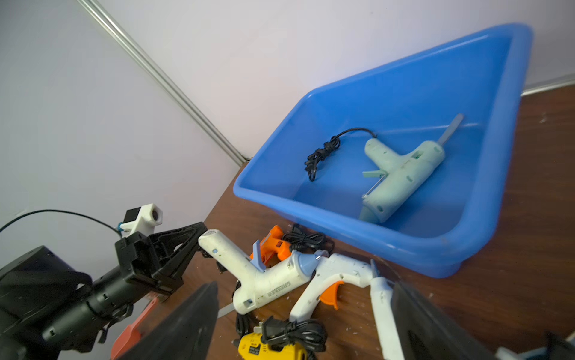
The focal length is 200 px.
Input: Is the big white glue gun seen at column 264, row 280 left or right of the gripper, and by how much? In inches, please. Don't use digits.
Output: left: two inches
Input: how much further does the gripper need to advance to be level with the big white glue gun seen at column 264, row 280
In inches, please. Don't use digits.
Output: six inches
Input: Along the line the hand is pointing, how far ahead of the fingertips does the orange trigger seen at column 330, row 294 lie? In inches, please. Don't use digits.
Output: five inches
